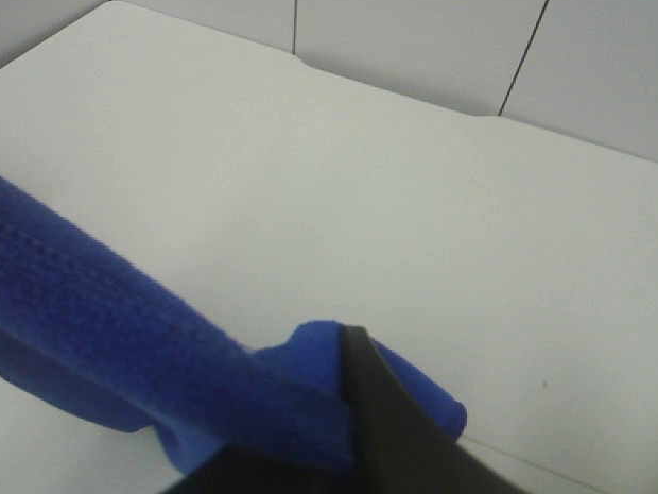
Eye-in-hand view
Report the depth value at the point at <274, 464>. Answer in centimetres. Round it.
7
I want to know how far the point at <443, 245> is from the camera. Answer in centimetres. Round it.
49
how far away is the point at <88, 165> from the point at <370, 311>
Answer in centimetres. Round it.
31
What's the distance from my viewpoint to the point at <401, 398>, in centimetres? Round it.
9
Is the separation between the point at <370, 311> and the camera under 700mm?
Yes
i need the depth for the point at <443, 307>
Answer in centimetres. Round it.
44
